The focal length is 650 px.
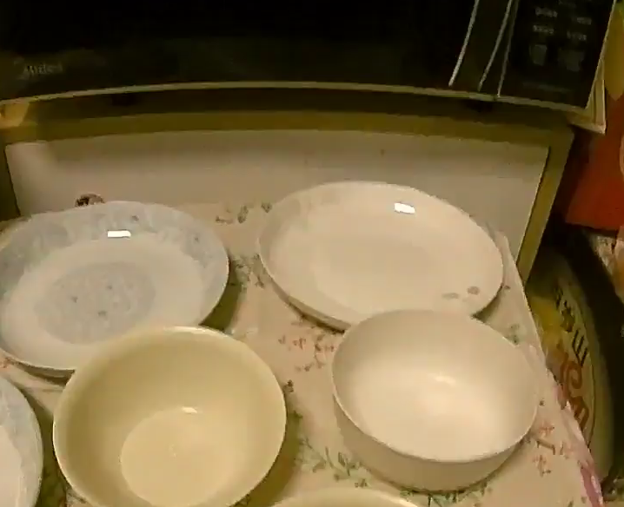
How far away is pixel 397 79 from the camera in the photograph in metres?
0.44

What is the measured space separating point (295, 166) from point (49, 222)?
19.9cm

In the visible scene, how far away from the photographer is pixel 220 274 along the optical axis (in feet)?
1.38

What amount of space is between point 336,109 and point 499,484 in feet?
1.02

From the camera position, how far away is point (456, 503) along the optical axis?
308 mm

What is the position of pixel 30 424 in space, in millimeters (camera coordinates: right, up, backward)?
(-153, -86, -316)

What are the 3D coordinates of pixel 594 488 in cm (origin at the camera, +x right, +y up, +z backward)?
(16.2, -12.7, -32.3)

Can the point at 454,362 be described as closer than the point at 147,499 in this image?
No

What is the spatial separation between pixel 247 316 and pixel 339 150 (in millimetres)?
175

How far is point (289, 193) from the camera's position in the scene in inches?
21.14

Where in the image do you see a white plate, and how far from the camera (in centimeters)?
(382, 254), 47.9 centimeters

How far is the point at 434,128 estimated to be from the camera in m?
0.51

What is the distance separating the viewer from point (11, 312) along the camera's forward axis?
0.41 m

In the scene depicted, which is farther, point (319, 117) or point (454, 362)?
point (319, 117)

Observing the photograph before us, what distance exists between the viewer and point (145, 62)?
0.42 m

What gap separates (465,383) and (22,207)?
399mm

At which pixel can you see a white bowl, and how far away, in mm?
(434,398), 365 mm

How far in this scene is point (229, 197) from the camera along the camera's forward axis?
0.54 m

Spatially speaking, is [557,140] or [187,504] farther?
[557,140]
